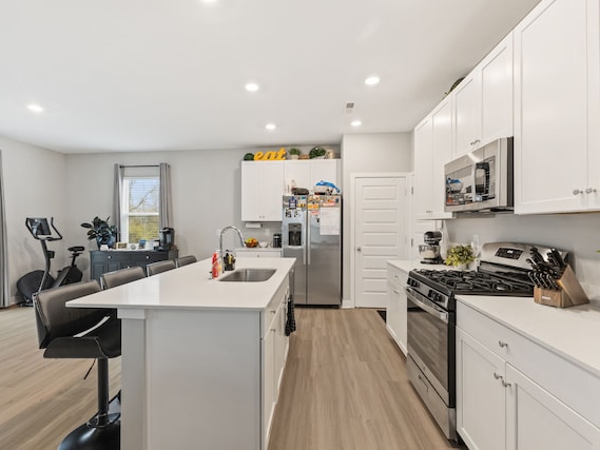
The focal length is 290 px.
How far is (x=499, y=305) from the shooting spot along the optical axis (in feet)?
4.87

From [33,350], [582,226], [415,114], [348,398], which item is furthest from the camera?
[415,114]

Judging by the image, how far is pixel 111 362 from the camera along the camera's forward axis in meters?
2.68

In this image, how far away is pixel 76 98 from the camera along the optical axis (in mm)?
3202

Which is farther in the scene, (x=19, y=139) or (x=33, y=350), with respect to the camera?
(x=19, y=139)

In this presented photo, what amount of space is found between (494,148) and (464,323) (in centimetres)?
107

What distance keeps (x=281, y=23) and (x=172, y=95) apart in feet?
5.56

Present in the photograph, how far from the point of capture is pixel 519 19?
7.03 ft

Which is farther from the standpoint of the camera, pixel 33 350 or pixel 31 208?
pixel 31 208

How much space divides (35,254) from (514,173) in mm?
6717

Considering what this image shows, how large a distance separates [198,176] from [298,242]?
7.84 ft

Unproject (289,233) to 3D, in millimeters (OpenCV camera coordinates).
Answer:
(-174, 134, 4579)

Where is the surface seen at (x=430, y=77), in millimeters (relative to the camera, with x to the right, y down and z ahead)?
(1284, -1457, 2914)

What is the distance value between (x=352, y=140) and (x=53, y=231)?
18.8 feet

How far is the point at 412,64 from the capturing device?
2.69m

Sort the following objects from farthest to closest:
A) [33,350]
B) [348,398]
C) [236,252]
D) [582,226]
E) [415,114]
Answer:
[236,252], [415,114], [33,350], [348,398], [582,226]

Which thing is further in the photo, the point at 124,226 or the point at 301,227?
the point at 124,226

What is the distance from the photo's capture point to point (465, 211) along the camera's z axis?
2234 millimetres

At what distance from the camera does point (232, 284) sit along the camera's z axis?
6.06 ft

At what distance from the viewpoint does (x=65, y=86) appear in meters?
2.93

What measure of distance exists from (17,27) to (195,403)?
9.48 feet

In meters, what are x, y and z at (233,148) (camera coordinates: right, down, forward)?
(-1.24, -1.43, 5.31)

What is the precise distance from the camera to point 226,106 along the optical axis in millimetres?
3516
